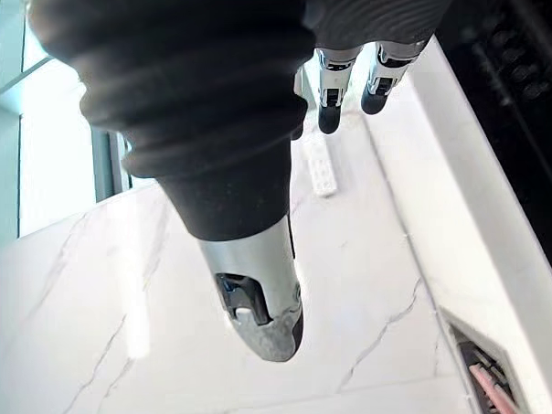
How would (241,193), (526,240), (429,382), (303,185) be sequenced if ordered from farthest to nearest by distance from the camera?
(303,185) > (429,382) > (526,240) > (241,193)

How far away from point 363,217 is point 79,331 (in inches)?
39.04

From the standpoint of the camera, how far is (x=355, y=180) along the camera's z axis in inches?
31.51

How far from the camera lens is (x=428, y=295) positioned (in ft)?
2.18

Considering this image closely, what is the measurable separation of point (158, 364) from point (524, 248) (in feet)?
2.91

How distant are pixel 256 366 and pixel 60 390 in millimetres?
679

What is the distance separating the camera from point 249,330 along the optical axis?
7.1cm

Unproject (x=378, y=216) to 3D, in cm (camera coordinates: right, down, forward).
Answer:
(28.0, 2.5, 75.3)

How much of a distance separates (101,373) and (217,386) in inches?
16.05

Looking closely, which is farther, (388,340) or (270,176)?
(388,340)

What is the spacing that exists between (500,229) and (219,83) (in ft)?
1.00

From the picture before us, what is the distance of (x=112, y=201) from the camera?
1029mm

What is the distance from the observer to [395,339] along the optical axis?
2.176ft

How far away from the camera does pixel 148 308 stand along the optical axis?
855 mm

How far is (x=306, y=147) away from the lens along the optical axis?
0.89 m

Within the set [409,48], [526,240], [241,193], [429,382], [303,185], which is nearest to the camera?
[241,193]

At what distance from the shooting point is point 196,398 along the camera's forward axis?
725mm

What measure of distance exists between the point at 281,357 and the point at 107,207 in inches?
44.83

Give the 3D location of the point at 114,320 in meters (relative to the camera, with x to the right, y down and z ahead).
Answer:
(-0.523, 0.368, 0.886)

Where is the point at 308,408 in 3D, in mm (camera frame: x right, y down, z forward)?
(83, 514, 690)

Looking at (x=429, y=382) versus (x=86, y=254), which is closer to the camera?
(x=429, y=382)

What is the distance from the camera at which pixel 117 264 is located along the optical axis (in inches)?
37.24

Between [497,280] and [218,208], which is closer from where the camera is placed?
[218,208]
